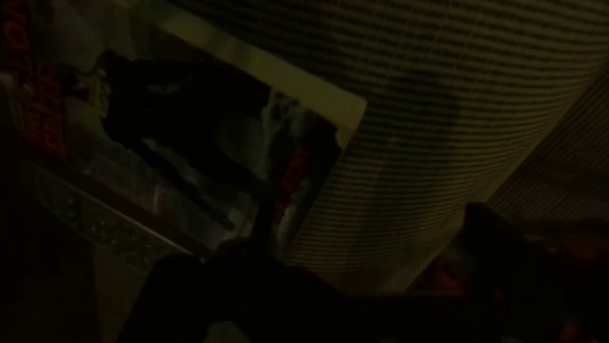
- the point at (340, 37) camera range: 5.7 inches
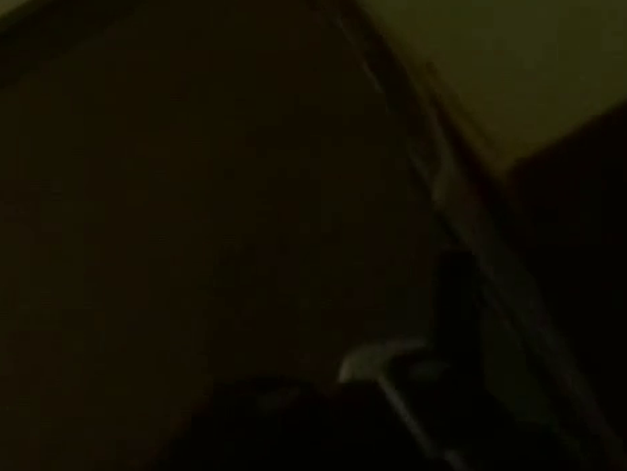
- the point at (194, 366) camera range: 23.0 inches
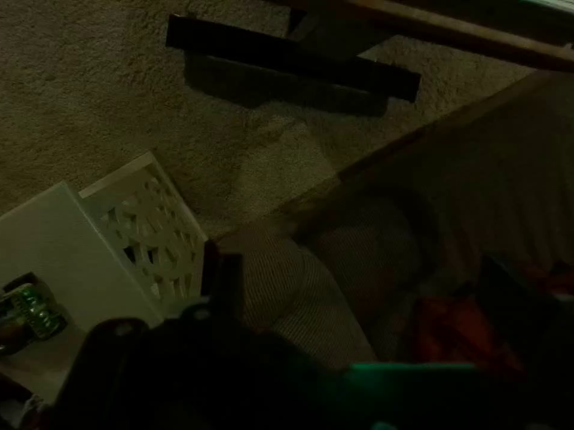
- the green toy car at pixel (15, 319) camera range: 15.7 inches
